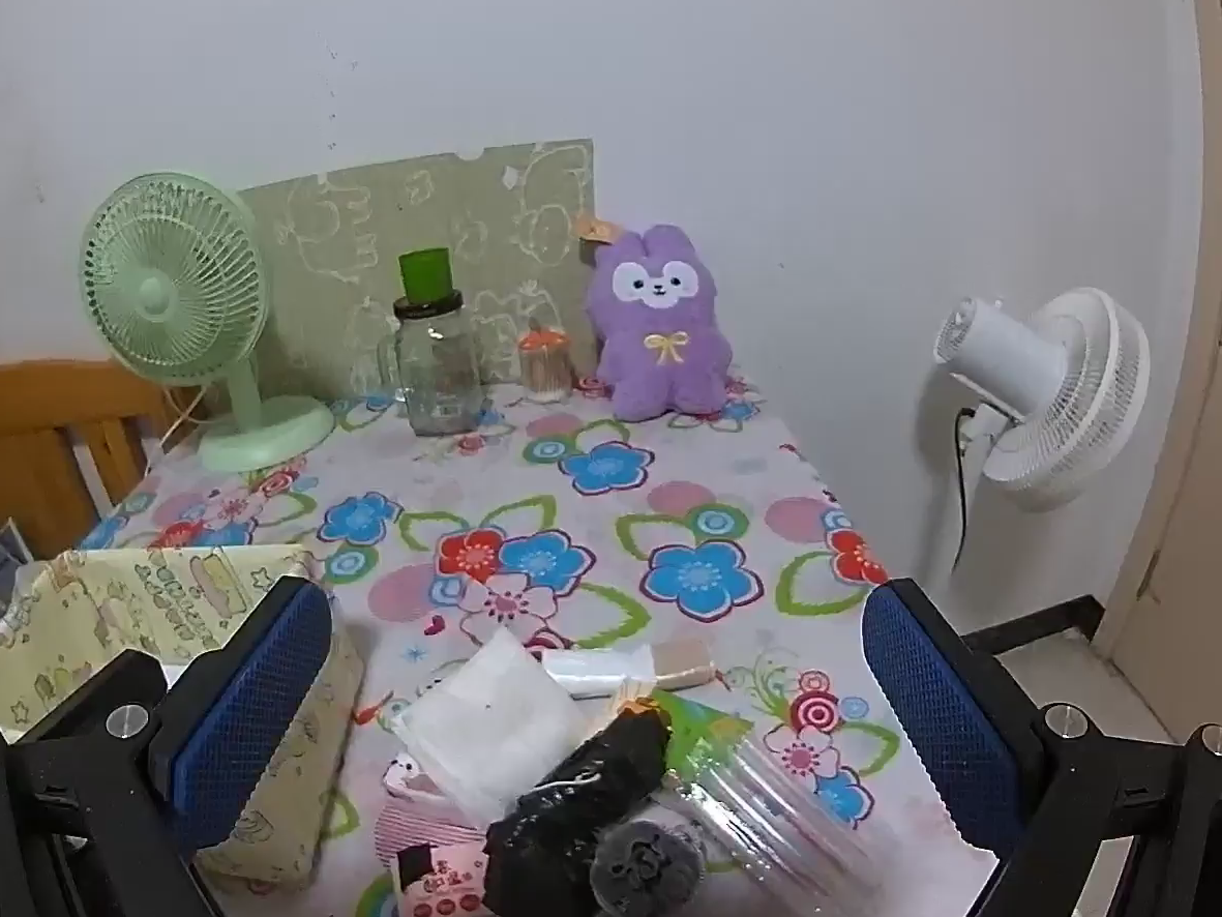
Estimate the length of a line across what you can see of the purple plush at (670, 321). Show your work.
Physical span ≈ 12.2 cm
Endpoints: (597, 331), (714, 315)
Span in pixels = √((714 - 597)² + (331 - 315)²) = 118 px
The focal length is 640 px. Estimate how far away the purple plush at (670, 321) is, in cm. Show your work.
Depth = focal length × physical span / span in pixels = 640 × 12.2 / 118 = 66.2 cm
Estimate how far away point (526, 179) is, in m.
0.686
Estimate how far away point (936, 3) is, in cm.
61.3
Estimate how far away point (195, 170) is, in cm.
64.0
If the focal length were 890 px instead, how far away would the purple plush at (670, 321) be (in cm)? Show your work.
Depth = focal length × physical span / span in pixels = 890 × 12.2 / 118 = 92.0 cm
